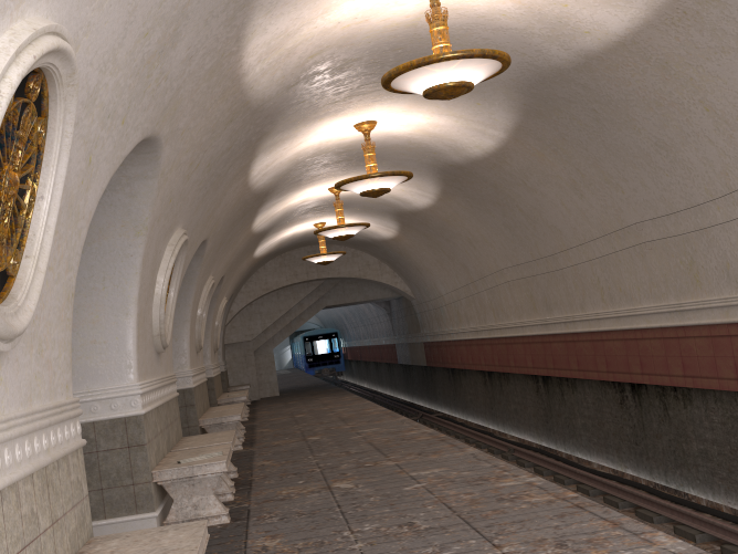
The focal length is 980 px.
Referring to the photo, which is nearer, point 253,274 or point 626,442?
point 626,442

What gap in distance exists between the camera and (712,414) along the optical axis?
10671 mm

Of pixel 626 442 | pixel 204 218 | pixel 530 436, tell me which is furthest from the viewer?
pixel 530 436

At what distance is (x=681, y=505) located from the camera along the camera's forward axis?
11.1 m

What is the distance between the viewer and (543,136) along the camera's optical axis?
11500 millimetres

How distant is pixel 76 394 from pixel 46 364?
338cm

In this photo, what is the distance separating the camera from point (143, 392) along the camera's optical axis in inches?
309

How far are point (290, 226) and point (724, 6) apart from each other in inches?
564

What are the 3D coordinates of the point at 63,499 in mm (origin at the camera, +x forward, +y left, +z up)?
(4515, 1428, -1038)

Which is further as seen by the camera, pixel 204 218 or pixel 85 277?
pixel 204 218

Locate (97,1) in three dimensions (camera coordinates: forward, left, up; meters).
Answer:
(4.01, 1.12, 1.14)

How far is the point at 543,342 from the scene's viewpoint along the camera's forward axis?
16.2 meters

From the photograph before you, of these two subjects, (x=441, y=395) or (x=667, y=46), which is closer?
(x=667, y=46)

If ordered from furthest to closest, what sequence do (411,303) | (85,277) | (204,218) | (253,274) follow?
1. (411,303)
2. (253,274)
3. (204,218)
4. (85,277)

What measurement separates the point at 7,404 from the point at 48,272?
0.92 metres

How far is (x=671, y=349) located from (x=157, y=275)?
5879 mm

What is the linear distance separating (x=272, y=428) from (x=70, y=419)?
12.1 m

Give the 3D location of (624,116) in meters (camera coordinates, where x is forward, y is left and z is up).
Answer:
(9.72, -2.50, 1.57)

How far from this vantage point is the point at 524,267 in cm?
1605

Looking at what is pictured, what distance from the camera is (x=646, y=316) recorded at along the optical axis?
1175 cm

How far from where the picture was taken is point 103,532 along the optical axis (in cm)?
769

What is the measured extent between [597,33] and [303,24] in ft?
8.63

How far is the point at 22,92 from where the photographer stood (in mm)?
3892
